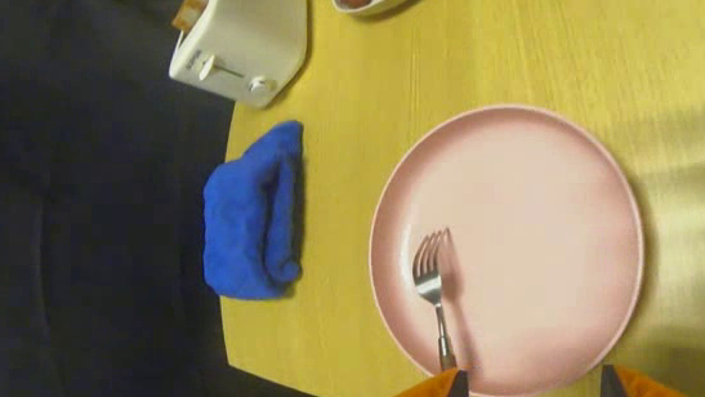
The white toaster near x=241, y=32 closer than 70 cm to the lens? Yes.
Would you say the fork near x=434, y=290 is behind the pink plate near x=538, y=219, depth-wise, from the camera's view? Yes.
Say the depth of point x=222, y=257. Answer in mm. 483 mm from the camera.
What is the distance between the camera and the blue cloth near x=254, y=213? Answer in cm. It's 44 cm away.
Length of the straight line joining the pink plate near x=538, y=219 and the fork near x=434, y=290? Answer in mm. 95 mm or so.
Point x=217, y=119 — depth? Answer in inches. About 32 in from the camera.
